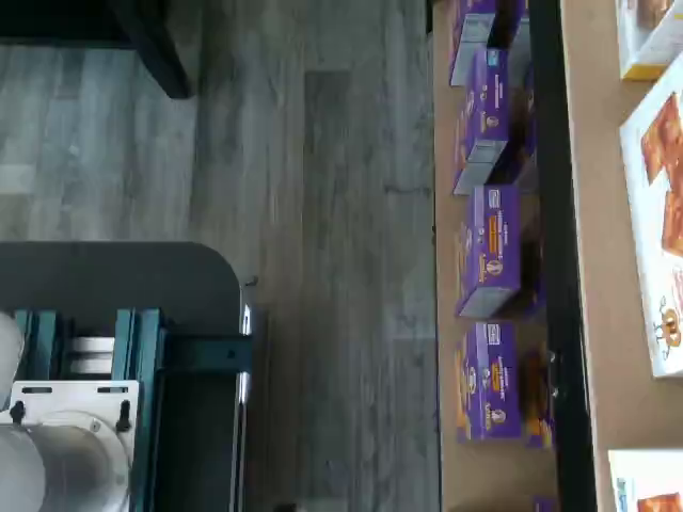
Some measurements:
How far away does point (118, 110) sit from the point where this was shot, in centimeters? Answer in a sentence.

Point (118, 110) is at a depth of 115.9 centimeters.

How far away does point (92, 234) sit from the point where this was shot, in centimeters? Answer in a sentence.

Point (92, 234) is at a depth of 110.3 centimeters.

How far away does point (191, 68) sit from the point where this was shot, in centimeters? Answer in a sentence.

Point (191, 68) is at a depth of 117.6 centimeters.

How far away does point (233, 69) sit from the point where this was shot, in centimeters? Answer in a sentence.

Point (233, 69) is at a depth of 117.2 centimeters.

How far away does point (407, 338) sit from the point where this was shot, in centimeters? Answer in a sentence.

Point (407, 338) is at a depth of 103.4 centimeters.

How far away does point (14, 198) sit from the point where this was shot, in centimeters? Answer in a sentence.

Point (14, 198) is at a depth of 112.7 centimeters.

